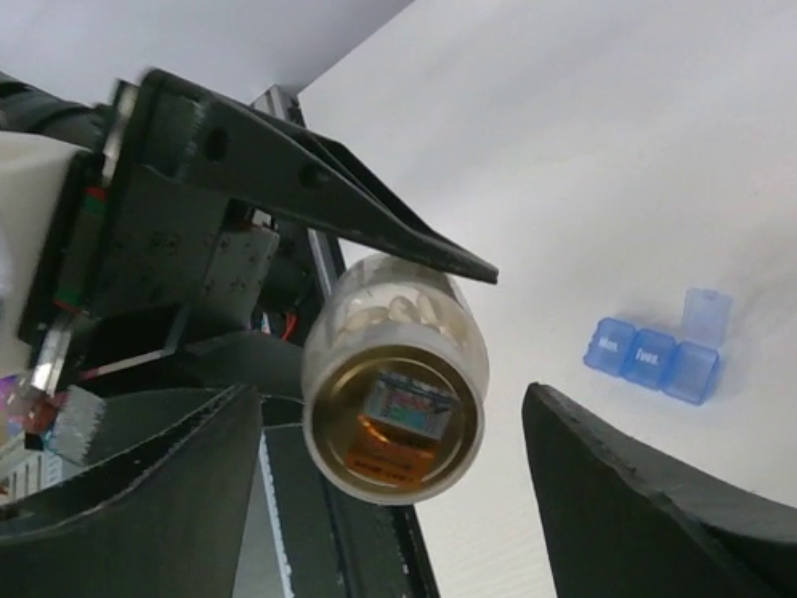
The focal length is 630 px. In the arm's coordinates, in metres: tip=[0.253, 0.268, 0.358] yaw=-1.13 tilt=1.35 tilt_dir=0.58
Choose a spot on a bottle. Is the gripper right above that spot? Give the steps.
Bottle: pixel (395, 377)
Spot straight below the gripper: (390, 389)
Error right in the picture ≈ 0.008 m
Error up in the picture ≈ -0.002 m
Picture right, in the arm's axes = (cos(yaw), sin(yaw)) = (cos(-1.13), sin(-1.13)) = (0.427, -0.904)
Picture up, in the arm's axes = (-sin(yaw), cos(yaw)) = (0.904, 0.427)
Move = error right · picture right + error up · picture up = 0.008 · (0.427, -0.904) + (-0.002) · (0.904, 0.427) = (0.002, -0.008) m
Target = tip + move = (0.253, 0.268) + (0.002, -0.008) = (0.255, 0.260) m
Length of the move = √(0.002² + (-0.008)²) = 0.008 m
Lined up (within 0.02 m)? 0.008 < 0.02, so yes
